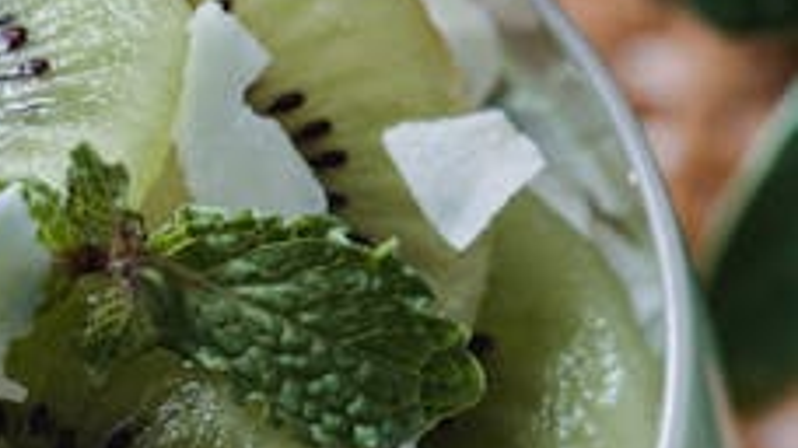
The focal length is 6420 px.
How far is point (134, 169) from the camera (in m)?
0.414
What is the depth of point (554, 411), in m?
0.419
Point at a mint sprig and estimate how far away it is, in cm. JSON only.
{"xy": [134, 295], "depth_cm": 40.5}
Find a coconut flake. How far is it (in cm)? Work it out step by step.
Location: (232, 127)
Edge pixels: (194, 12), (267, 211)
Apparent size = √((267 − 194)² + (211 − 12)²) = 212 px
True size ≈ 1.4 cm
Distance = focal length × true size ÷ apparent size = 6420 × 1.4 ÷ 212 = 42.4 cm
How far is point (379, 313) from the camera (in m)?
0.402
